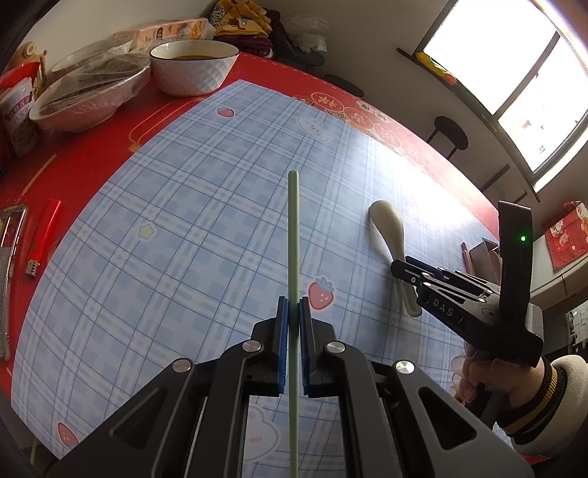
* **excess range of the point at [351, 182] relative to the point at [267, 413]:** 5.9 inches.
* **the point at [466, 219] depth from viewpoint:** 15.2 inches.
* **the point at [314, 280] camera depth:** 7.8 inches.
* **the point at [115, 279] depth estimate:** 5.4 inches.
